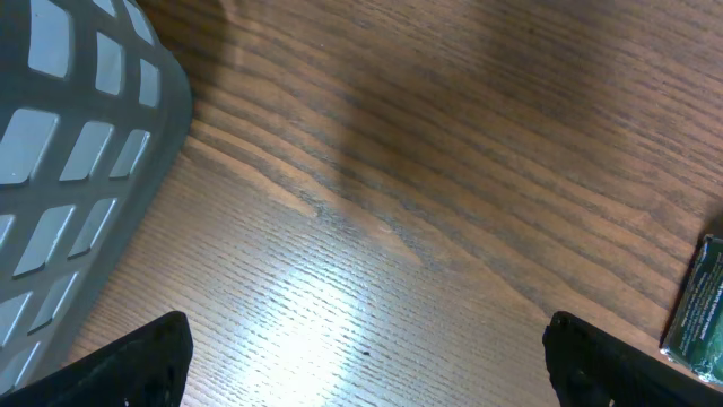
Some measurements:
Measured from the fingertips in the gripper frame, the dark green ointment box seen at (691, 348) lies 155 millimetres right, 64 millimetres down and 54 millimetres forward.
